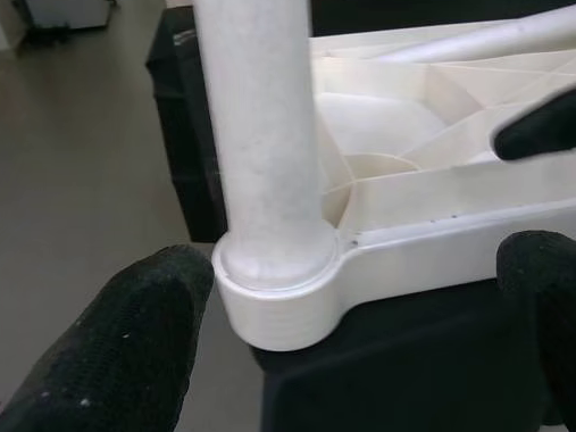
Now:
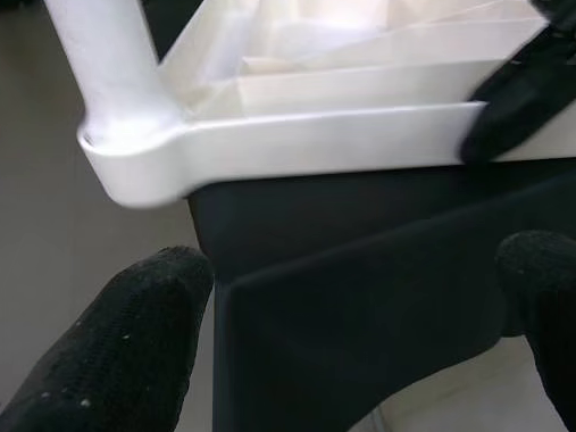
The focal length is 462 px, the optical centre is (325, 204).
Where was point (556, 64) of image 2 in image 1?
moved
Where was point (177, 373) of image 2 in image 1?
on the gripper
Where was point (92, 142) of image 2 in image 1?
moved
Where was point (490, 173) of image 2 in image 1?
hidden
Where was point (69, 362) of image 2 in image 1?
on the gripper
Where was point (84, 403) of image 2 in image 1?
on the gripper
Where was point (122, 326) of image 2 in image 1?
on the gripper
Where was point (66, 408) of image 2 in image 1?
on the gripper
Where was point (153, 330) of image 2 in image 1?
on the gripper
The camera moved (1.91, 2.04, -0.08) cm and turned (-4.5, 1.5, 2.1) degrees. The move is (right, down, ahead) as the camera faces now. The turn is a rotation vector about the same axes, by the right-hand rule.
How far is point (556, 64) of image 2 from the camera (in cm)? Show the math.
Same point in image 1: it moved, so can't triangulate
Estimated depth ≈ 19.3 cm
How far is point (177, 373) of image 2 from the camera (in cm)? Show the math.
Same point in image 1: it moves with the camera, so can't triangulate
Estimated depth ≈ 7.7 cm
